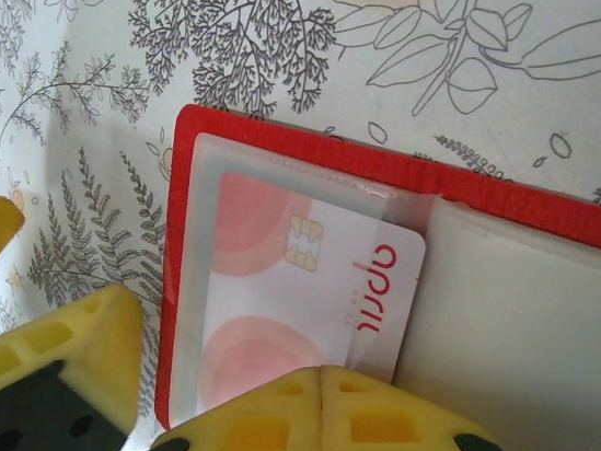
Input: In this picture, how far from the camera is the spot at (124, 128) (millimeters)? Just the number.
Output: 148
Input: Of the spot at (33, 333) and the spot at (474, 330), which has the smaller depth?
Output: spot at (474, 330)
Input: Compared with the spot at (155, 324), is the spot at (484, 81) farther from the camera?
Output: no
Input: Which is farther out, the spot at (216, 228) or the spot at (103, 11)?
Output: spot at (103, 11)
